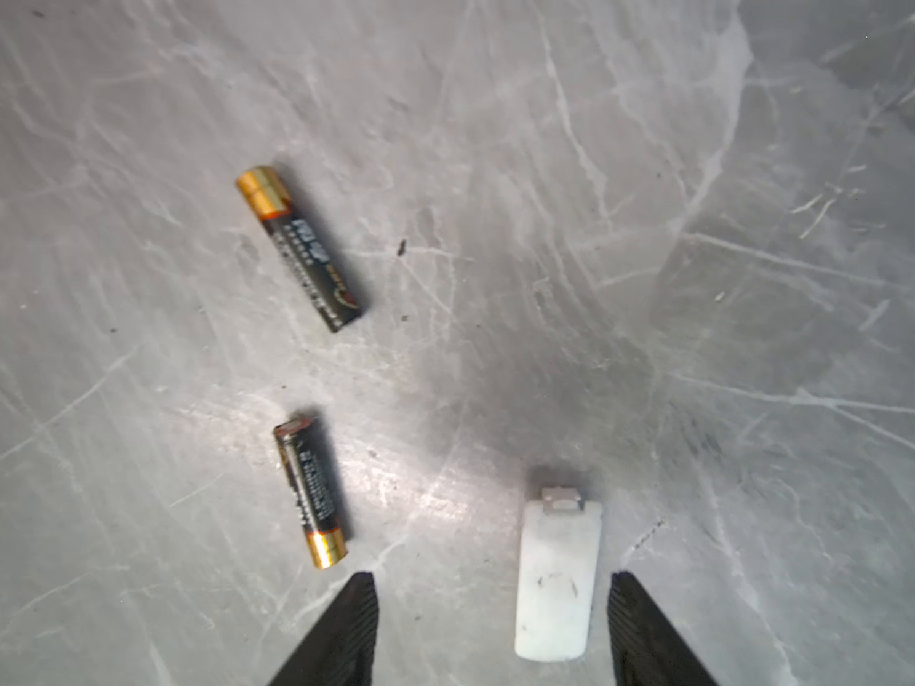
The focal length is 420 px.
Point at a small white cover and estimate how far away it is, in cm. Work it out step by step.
Pixel: (557, 579)
Opposite edges: (518, 571), (595, 577)
Size in pixels = sqrt((595 - 518)^2 + (577 - 571)^2) = 77 px
True size ≈ 2.5 cm
Depth = focal length * true size / size in pixels = 420 * 2.5 / 77 = 13.6 cm
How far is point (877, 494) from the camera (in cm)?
13.9
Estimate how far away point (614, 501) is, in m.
0.137
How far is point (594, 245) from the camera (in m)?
0.120
